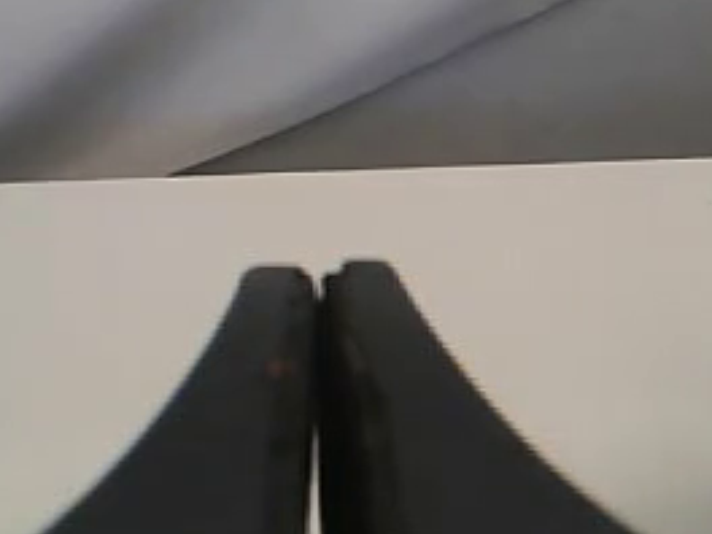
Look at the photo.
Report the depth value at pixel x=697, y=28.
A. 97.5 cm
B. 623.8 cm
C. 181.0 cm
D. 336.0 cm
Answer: A
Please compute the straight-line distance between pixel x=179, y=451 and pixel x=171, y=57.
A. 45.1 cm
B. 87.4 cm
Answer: B
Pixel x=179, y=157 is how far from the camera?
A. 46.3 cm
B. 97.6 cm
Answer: B
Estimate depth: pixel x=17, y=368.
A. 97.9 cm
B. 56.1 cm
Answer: B
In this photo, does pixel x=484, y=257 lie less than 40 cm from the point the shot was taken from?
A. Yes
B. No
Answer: B
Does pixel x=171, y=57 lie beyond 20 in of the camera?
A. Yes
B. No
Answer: A
